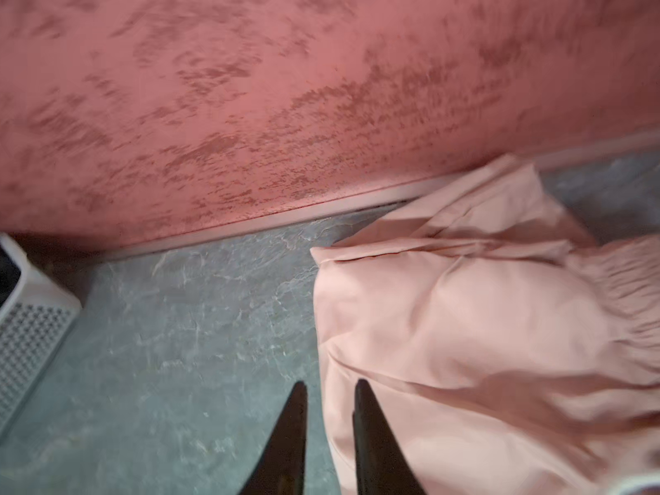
(1) delta depth the surface at (307, 242) vs the surface at (533, 123)?
Options: 5 inches | 4 inches | 12 inches | 8 inches
Solution: 4 inches
(2) From the camera's point of view, which is nearer: the surface at (170, 137) or the surface at (430, 68)?
Options: the surface at (430, 68) | the surface at (170, 137)
Solution: the surface at (430, 68)
(3) Tell me the distance from the viewpoint to the surface at (62, 94).
Options: 5 inches | 18 inches | 10 inches
Solution: 10 inches
(4) Distance from the surface at (430, 68) to the surface at (533, 123)?
Options: 15 inches | 5 inches | 8 inches | 3 inches
Solution: 5 inches
(5) How far is the surface at (505, 91) from me, looking through this camera?
Options: 4 inches | 9 inches | 6 inches
Solution: 9 inches
(6) Can you tell how far the surface at (182, 59) is from the camera?
Options: 8 inches | 5 inches
Solution: 8 inches
